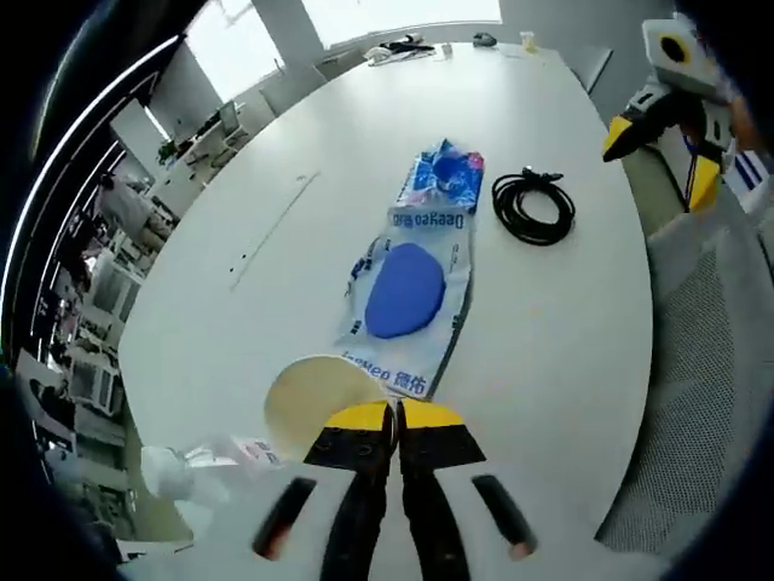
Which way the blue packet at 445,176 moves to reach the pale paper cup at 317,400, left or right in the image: left.
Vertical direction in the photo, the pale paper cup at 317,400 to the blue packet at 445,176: up.
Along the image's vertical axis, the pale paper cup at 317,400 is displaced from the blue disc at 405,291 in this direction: down.
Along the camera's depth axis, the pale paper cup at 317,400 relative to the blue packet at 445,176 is closer.
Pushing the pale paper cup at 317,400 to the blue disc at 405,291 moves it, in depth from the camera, farther
